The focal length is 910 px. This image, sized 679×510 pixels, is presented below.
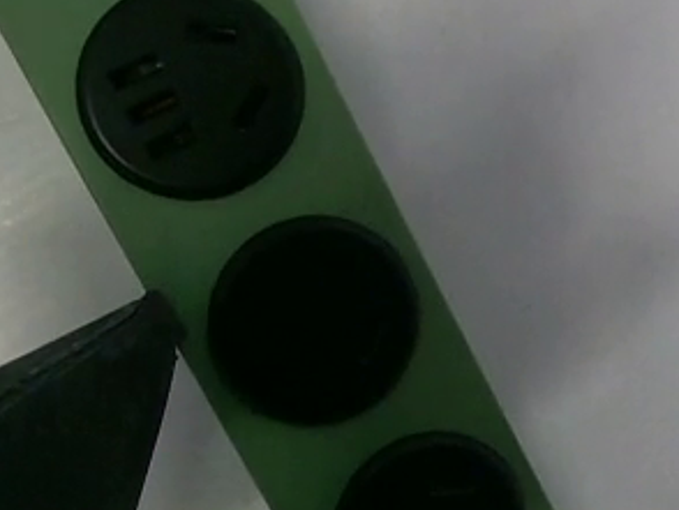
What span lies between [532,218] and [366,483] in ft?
0.233

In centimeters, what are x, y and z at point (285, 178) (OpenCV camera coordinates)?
(-0.9, -1.3, 15.9)

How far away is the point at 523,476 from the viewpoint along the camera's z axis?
0.169m

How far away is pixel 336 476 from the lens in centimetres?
16.3

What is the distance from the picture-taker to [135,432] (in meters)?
0.142

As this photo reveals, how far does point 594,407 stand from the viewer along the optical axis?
0.665 ft

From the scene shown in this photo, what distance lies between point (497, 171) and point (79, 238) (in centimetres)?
8.6

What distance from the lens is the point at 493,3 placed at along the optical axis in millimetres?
194

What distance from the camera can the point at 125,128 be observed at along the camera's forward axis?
15.2 centimetres

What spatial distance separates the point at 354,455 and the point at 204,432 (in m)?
0.038

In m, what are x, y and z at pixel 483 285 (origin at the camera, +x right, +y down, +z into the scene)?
(0.032, 0.007, 0.196)

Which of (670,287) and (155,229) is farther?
(670,287)

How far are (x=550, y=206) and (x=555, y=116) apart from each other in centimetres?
2.0

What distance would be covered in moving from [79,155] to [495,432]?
88 mm

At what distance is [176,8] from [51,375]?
0.067 m

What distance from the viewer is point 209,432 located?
0.187 meters

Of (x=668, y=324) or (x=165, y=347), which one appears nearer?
(x=165, y=347)

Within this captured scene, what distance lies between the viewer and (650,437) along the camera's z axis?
20.5 centimetres

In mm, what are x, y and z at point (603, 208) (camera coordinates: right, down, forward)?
(60, -11, 201)

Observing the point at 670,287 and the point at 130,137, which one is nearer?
the point at 130,137

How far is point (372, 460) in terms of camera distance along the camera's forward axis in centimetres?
16.3
